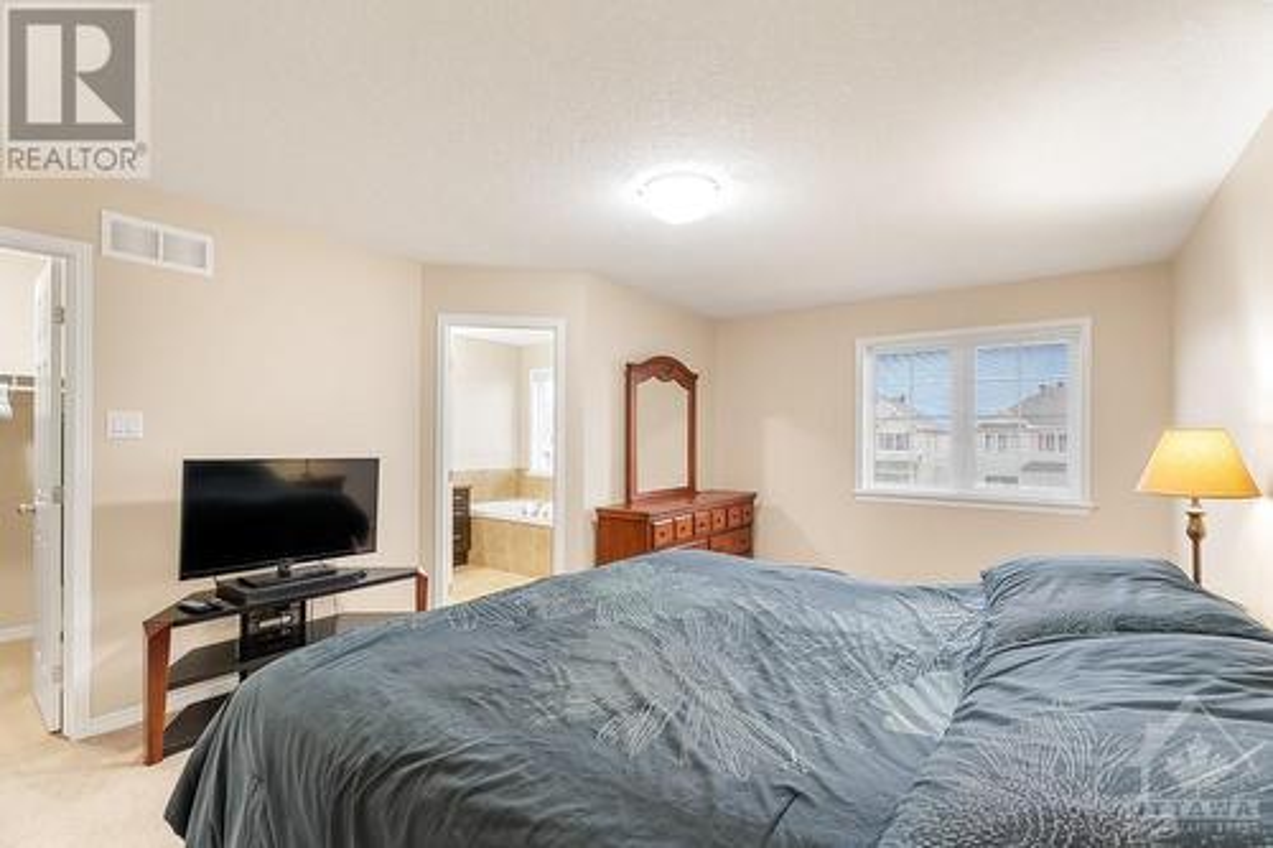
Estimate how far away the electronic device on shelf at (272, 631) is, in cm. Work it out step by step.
Endpoints: (239, 637), (306, 622)
Physical size ~ 31.7 cm
Size in pixels = sqrt((306 - 239)**2 + (637 - 622)**2) = 69 px
Focal length ~ 640 px
Depth = focal length * physical size / size in pixels = 640 * 31.7 / 69 = 294.0 cm
